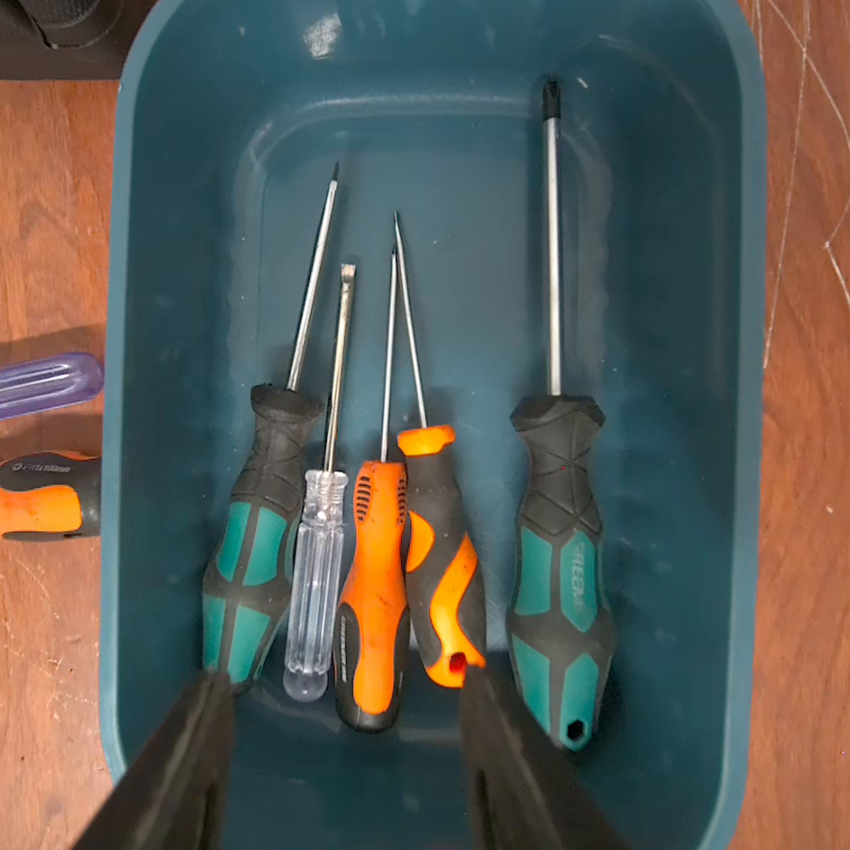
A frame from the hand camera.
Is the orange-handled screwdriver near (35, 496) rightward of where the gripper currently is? no
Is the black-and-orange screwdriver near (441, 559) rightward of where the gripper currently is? yes
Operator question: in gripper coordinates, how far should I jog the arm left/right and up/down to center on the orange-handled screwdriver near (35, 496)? 11.1 cm left, 2.9 cm down
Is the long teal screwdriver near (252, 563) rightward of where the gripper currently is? no
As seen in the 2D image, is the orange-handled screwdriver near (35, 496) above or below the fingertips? above
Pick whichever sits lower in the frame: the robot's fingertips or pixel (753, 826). pixel (753, 826)
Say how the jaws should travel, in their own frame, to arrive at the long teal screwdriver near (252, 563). 3.6 cm left, 4.3 cm down, 7.9 cm forward
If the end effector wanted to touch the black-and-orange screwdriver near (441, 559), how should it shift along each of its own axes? 2.6 cm right, 4.0 cm down, 7.8 cm forward
